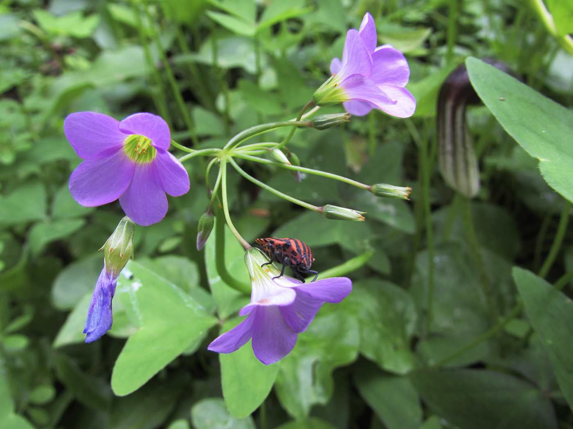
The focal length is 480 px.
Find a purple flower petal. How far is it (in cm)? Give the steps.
Pixel: (100, 307)
Edge pixels: (90, 342), (104, 267)
Size in pixels = √((104 − 90)² + (342 − 267)²) = 76 px
Actual size ≈ 1.0 cm
Depth = focal length × actual size / size in pixels = 480 × 1.0 / 76 = 6.3 cm
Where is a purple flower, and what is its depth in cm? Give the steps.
Pixel: (277, 310)
Edge pixels: (217, 351), (345, 277)
Size in pixels = √((345 − 217)² + (351 − 277)²) = 148 px
Actual size ≈ 1.9 cm
Depth = focal length × actual size / size in pixels = 480 × 1.9 / 148 = 6.2 cm
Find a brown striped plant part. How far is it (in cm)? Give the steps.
Pixel: (458, 131)
Edge pixels: (457, 191), (462, 64)
Size in pixels = √((462 − 457)² + (191 − 64)²) = 127 px
Actual size ≈ 2.8 cm
Depth = focal length × actual size / size in pixels = 480 × 2.8 / 127 = 10.6 cm
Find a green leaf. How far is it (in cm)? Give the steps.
Pixel: (154, 325)
Edge pixels: (135, 389), (165, 280)
Size in pixels = √((165 − 135)² + (389 − 280)²) = 113 px
Actual size ≈ 2.1 cm
Depth = focal length × actual size / size in pixels = 480 × 2.1 / 113 = 8.9 cm
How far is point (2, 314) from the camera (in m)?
0.134
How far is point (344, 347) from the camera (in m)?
0.109
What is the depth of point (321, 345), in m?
0.110
